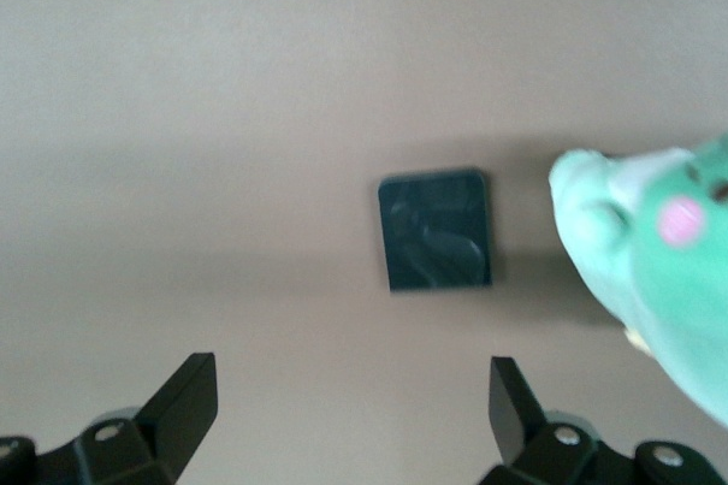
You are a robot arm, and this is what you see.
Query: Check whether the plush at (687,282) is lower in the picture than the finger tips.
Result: no
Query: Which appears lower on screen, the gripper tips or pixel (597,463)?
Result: pixel (597,463)
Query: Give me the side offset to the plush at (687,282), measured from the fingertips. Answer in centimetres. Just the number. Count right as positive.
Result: 11.6
